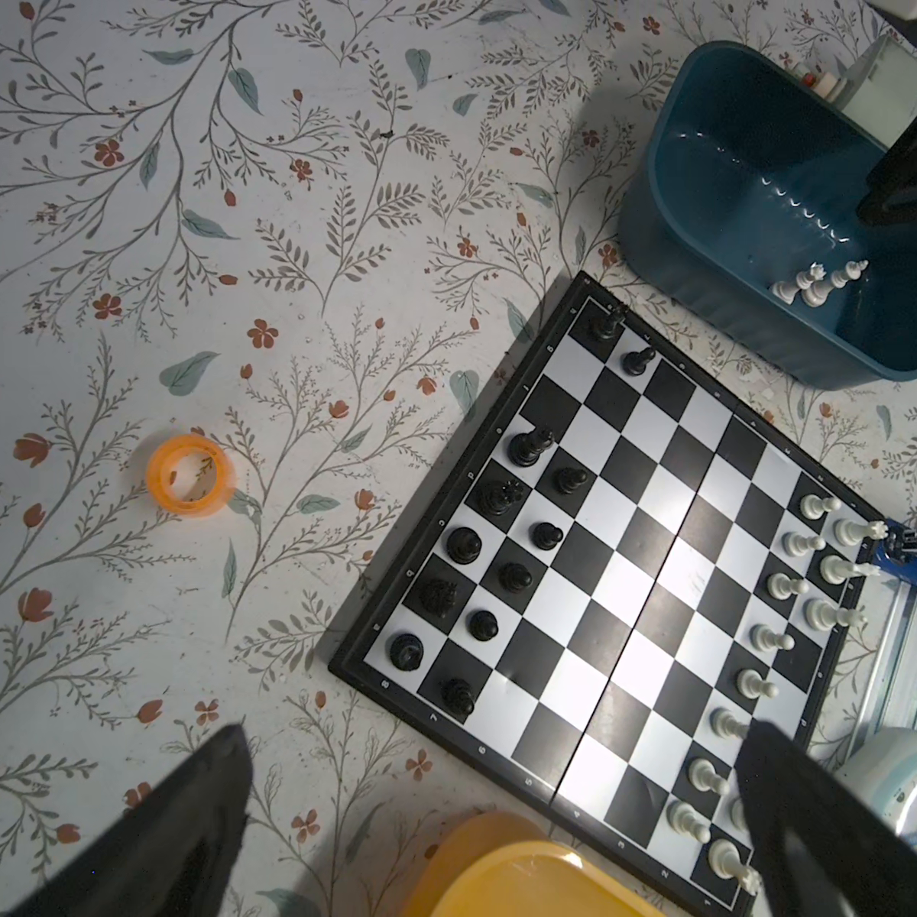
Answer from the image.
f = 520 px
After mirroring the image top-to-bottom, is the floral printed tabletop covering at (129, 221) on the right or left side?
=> Left
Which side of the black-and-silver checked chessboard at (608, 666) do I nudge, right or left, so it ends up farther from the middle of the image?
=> Left
